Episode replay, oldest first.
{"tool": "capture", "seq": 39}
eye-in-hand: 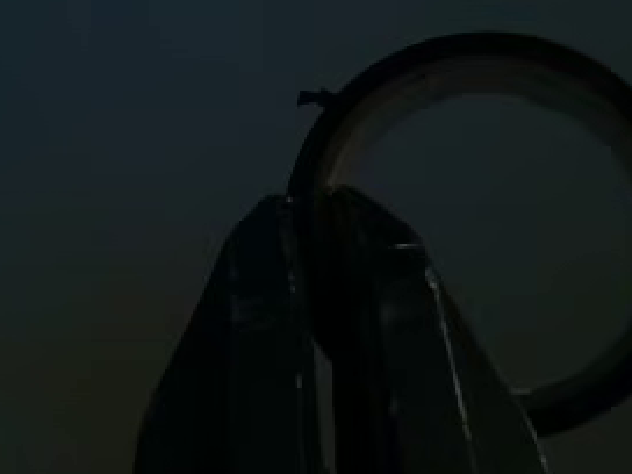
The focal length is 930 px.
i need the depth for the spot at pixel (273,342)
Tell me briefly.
The spot at pixel (273,342) sits about 3.2 inches away.
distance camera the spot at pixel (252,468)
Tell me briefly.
I'd estimate 2.9 inches.
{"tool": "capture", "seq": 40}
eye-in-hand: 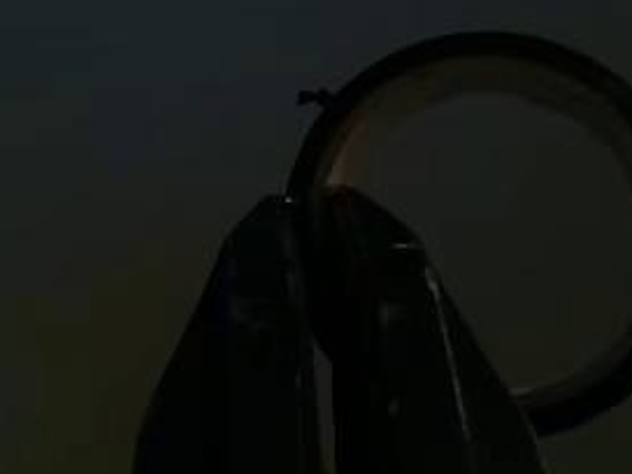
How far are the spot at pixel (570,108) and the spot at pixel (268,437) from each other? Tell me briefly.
My estimate is 2.4 inches.
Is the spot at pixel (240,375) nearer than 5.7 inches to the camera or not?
yes
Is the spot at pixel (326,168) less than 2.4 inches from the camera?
no
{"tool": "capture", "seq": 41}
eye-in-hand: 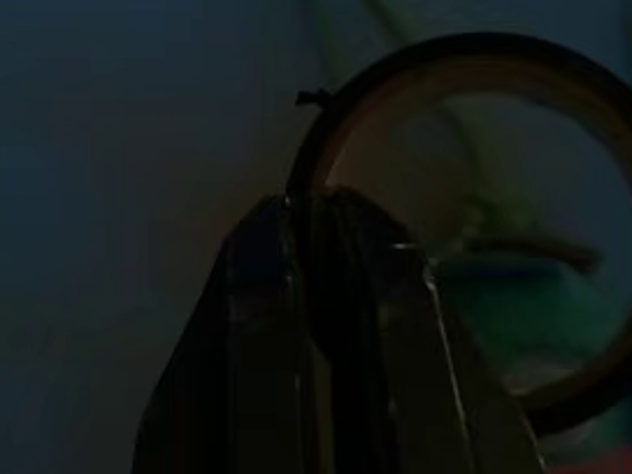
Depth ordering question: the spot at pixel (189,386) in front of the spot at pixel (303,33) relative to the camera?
yes
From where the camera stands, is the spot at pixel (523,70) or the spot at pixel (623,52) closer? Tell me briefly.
The spot at pixel (523,70) is the nearer one.
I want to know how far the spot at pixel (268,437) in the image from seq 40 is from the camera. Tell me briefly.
Its depth is about 3.0 inches.
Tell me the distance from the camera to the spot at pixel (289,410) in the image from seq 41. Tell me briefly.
Approximately 3.1 inches.
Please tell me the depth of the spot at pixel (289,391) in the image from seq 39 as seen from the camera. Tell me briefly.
About 3.1 inches from the camera.
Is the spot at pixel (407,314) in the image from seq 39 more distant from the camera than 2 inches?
yes
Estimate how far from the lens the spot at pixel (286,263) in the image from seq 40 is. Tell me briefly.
3.6 inches, roughly.
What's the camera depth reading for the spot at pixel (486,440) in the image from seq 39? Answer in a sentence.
The camera is 3.0 inches from the spot at pixel (486,440) in the image from seq 39.
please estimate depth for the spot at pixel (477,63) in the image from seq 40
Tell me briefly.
About 4.5 inches.
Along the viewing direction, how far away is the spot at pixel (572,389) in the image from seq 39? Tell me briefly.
4.4 inches.
